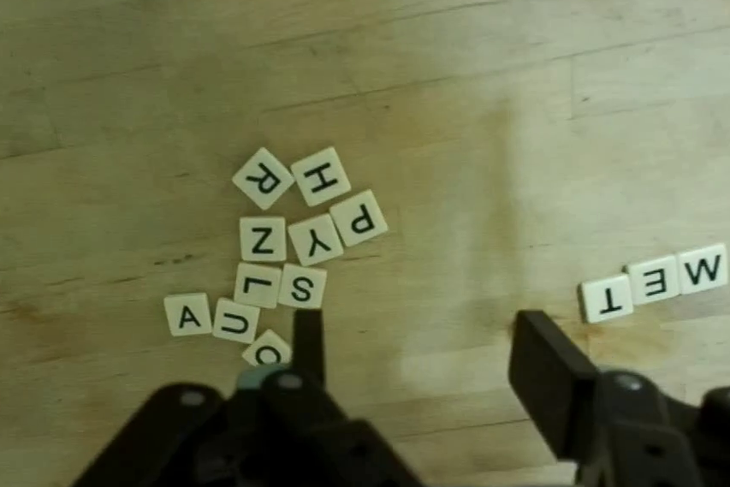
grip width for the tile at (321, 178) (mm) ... 19
